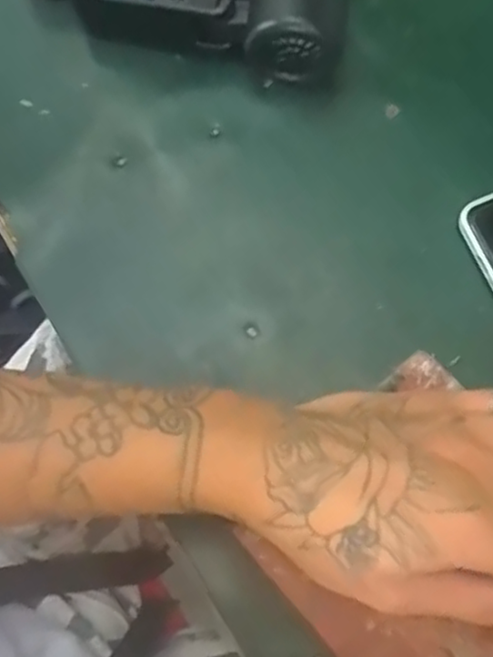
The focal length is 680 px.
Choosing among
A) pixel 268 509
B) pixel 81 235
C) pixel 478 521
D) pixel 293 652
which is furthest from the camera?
pixel 81 235

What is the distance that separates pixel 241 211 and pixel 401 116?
11.7 centimetres

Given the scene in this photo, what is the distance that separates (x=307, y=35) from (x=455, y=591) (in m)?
0.29

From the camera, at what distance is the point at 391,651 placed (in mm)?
311

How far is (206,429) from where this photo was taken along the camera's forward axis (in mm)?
287

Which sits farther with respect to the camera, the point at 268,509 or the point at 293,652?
the point at 293,652

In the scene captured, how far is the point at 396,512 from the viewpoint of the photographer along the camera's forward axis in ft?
0.86

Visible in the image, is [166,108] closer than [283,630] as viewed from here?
No

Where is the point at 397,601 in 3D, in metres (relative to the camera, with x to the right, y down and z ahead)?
(0.061, 0.110, 0.275)

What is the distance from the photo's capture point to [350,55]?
1.368 ft

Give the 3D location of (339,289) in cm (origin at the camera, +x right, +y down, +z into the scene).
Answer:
(5.4, -2.2, 38.9)

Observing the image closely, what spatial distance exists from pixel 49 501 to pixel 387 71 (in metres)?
0.32

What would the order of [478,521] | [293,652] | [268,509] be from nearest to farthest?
[478,521]
[268,509]
[293,652]

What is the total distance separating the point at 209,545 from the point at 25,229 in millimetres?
205

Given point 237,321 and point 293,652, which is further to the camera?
point 237,321

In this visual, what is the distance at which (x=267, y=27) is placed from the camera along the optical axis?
37.1cm

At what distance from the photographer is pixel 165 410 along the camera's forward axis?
295 millimetres

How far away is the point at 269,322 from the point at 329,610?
0.15 metres

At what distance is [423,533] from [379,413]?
0.06 m

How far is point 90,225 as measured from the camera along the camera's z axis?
38.7cm

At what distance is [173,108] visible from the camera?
421mm

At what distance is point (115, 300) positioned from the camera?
380 mm

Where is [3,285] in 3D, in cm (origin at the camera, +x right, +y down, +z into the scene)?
(-36.5, -6.6, 102.9)
